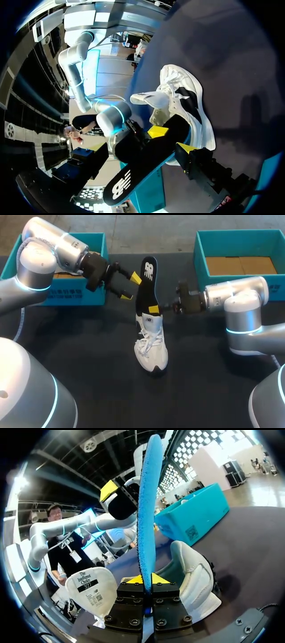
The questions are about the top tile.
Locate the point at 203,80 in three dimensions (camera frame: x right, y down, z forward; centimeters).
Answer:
(16.0, -7.5, 19.9)

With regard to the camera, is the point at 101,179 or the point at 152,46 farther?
the point at 101,179

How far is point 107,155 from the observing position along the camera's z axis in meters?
0.102

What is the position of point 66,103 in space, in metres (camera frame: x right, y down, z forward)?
(-5.097, -0.320, 4.840)

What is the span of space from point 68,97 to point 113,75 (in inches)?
191.17

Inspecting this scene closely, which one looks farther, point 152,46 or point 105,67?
point 105,67

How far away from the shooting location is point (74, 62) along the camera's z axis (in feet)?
1.291

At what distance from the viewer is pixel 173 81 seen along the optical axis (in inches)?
8.49

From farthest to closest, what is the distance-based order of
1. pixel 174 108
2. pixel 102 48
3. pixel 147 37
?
pixel 102 48 → pixel 147 37 → pixel 174 108

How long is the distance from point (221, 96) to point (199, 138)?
0.107 m

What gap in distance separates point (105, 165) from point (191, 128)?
2.524 meters

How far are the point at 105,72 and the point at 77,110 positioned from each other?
1335 millimetres

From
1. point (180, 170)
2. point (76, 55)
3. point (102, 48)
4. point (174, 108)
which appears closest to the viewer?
point (174, 108)

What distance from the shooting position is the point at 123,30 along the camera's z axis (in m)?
0.599

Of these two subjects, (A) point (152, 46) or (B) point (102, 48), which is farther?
(B) point (102, 48)

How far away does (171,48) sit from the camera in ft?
0.986

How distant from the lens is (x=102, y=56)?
2608 millimetres

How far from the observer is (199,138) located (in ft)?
0.503

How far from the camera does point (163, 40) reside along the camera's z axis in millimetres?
344

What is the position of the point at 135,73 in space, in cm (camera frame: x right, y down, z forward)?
(-4.8, -27.8, 69.2)

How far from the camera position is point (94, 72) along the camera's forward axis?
1.738 m

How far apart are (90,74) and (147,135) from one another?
2027mm

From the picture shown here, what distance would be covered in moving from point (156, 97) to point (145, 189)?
39.4 cm
